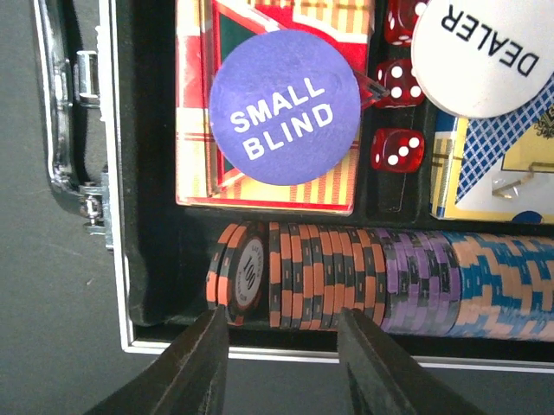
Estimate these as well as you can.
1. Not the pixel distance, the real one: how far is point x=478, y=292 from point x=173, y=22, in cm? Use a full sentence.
The straight-line distance between point x=478, y=292 and point x=173, y=22 is 13.8 cm.
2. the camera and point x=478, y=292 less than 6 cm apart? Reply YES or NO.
NO
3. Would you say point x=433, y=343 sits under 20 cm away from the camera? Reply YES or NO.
YES
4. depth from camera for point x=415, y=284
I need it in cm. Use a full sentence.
Point x=415, y=284 has a depth from the camera of 11.1 cm.
